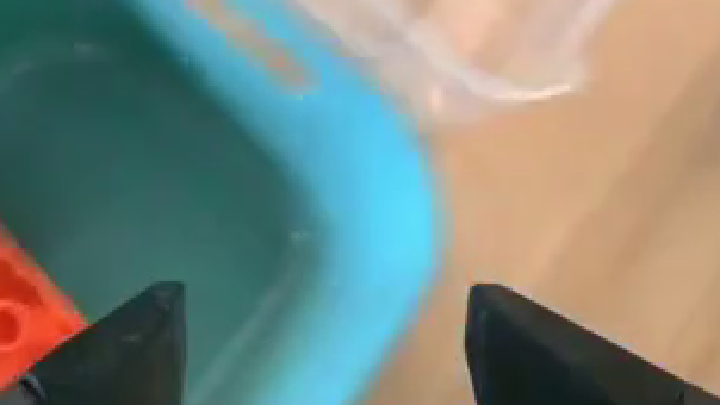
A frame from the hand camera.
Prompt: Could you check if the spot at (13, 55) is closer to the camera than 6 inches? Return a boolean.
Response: false

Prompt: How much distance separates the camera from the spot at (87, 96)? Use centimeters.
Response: approx. 23.1 centimeters

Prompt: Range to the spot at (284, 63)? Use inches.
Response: approx. 7.5 inches

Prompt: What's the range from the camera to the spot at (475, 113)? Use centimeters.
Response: approx. 27.2 centimeters

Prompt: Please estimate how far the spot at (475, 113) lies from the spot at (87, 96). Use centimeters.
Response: approx. 13.0 centimeters

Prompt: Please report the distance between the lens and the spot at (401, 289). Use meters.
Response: approx. 0.182 meters

